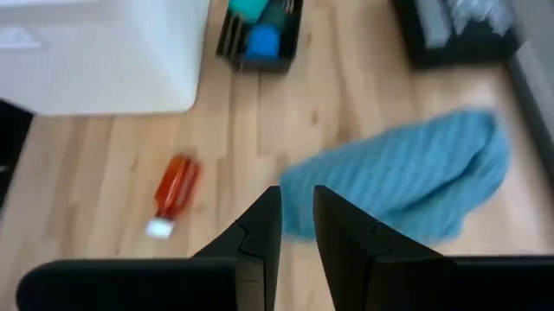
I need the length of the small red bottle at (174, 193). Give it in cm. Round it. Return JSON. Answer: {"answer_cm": 11}
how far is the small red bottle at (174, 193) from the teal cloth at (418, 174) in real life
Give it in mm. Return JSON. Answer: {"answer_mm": 287}
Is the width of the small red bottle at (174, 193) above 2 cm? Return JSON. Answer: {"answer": true}
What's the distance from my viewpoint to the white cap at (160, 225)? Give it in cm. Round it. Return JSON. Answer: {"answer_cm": 34}
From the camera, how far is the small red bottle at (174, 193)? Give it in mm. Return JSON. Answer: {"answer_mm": 357}
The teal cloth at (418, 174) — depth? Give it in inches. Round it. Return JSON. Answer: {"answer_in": 12}
